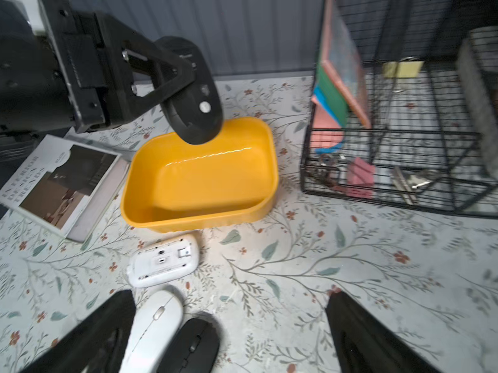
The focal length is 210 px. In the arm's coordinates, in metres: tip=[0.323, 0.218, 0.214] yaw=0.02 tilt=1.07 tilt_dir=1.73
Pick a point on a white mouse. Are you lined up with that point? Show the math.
White mouse: pixel (159, 316)
Where the gripper would land if it went straight down: (275, 322)
Offset right in the image ≈ -0.148 m
Offset up in the image ≈ 0.006 m
Image right, in the arm's axes = (cos(yaw), sin(yaw)) = (cos(0.02), sin(0.02)) = (1.000, 0.020)
Image up, in the arm's axes = (-sin(yaw), cos(yaw)) = (-0.020, 1.000)
Move = offset right × image right + offset up × image up = -0.148 × (1.000, 0.020) + 0.006 × (-0.020, 1.000) = (-0.148, 0.003) m
Target = tip + move = (0.323, 0.218) + (-0.148, 0.003) = (0.175, 0.221) m
Length of the move = √((-0.148)² + 0.003²) = 0.148 m
Lined up (within 0.02 m)? 0.148 ≥ 0.02, so no
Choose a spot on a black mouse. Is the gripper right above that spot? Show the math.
Black mouse: pixel (192, 350)
Where the gripper would land if it went straight down: (275, 322)
Offset right in the image ≈ -0.098 m
Offset up in the image ≈ -0.026 m
Image right, in the arm's axes = (cos(yaw), sin(yaw)) = (cos(0.02), sin(0.02)) = (1.000, 0.020)
Image up, in the arm's axes = (-sin(yaw), cos(yaw)) = (-0.020, 1.000)
Move = offset right × image right + offset up × image up = -0.098 × (1.000, 0.020) + (-0.026) × (-0.020, 1.000) = (-0.097, -0.028) m
Target = tip + move = (0.323, 0.218) + (-0.097, -0.028) = (0.226, 0.190) m
Length of the move = √((-0.097)² + (-0.028)²) = 0.101 m
Lined up (within 0.02 m)? 0.101 ≥ 0.02, so no
